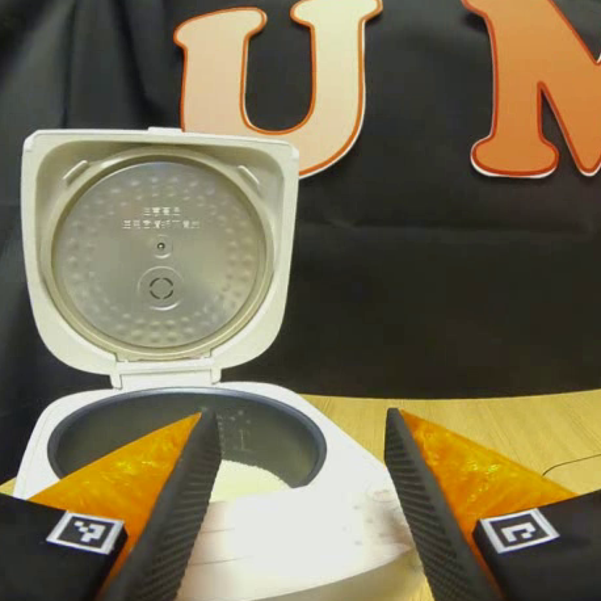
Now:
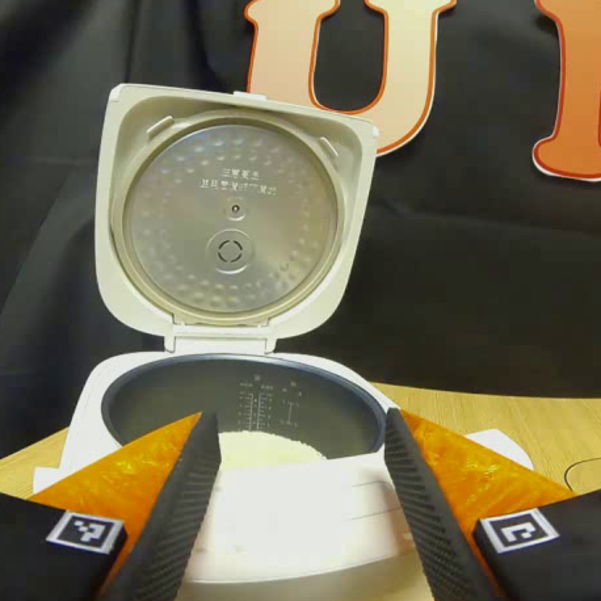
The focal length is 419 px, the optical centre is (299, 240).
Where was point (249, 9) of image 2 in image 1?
[178, 33]
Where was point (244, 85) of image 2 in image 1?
[176, 113]
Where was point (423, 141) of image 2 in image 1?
[357, 154]
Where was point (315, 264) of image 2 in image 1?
[250, 292]
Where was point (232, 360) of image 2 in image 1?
[176, 393]
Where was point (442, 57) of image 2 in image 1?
[372, 66]
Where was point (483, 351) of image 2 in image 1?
[444, 358]
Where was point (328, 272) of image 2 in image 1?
[265, 299]
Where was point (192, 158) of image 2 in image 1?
[111, 200]
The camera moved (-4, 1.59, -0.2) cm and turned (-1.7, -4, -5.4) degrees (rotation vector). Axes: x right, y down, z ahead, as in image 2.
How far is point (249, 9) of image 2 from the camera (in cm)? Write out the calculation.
Same point in image 1: (178, 33)
Lens distortion: too large to triangulate
Depth by eye ≈ 63.2 cm
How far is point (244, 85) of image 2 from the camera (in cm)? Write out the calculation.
Same point in image 1: (176, 113)
Lens distortion: too large to triangulate
Depth by eye ≈ 67.3 cm
